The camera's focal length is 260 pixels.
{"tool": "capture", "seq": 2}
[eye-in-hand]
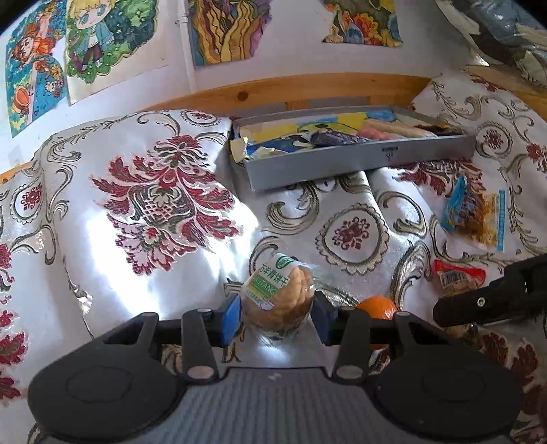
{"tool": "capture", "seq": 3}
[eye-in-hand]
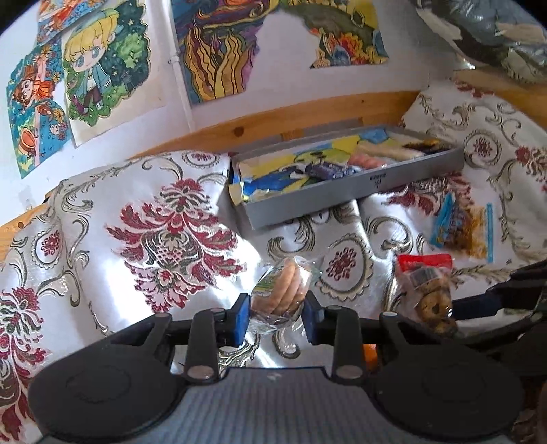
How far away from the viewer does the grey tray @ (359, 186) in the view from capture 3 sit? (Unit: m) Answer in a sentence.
The estimated depth of the grey tray @ (359, 186) in the view from capture 3 from the camera is 0.297 metres.
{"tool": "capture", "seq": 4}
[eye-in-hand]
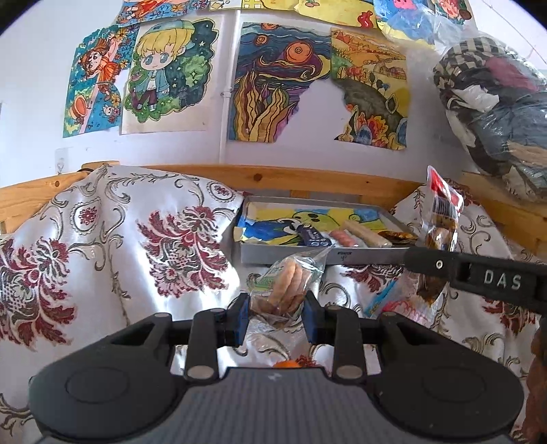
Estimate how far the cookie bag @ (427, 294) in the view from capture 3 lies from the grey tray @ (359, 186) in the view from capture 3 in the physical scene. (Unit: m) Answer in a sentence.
The 3D distance between the grey tray @ (359, 186) in the view from capture 3 and the cookie bag @ (427, 294) in the view from capture 3 comes to 0.166 metres.
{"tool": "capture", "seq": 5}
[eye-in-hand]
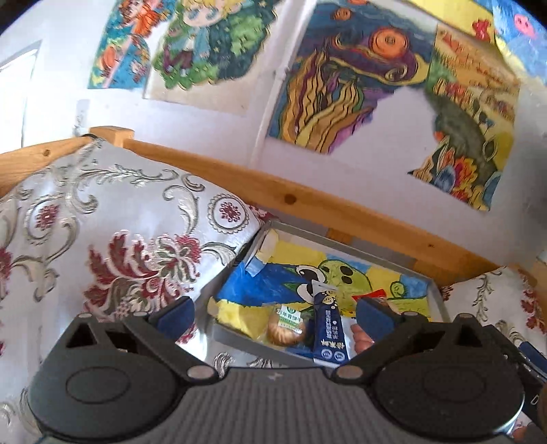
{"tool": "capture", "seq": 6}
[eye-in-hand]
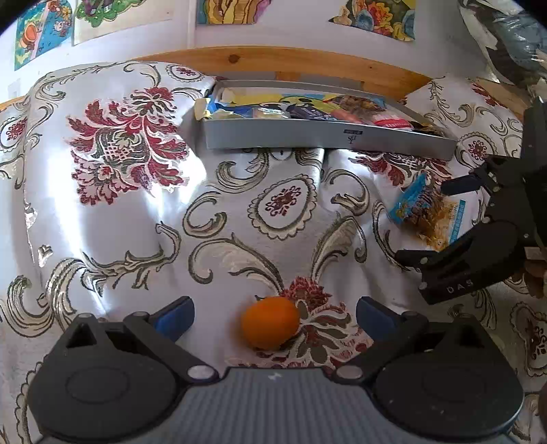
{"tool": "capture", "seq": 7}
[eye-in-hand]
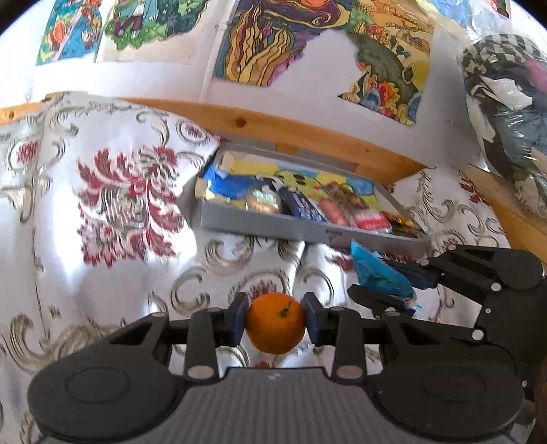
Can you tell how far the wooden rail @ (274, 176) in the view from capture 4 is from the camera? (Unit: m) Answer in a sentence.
The image puts the wooden rail @ (274, 176) in the view from capture 4 at a depth of 0.607 metres.
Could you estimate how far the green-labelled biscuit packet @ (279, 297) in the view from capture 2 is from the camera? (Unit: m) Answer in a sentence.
Along the camera's viewing axis, the green-labelled biscuit packet @ (279, 297) in the view from capture 2 is 0.140 metres out.
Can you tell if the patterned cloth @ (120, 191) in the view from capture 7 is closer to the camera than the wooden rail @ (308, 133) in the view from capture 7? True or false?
True
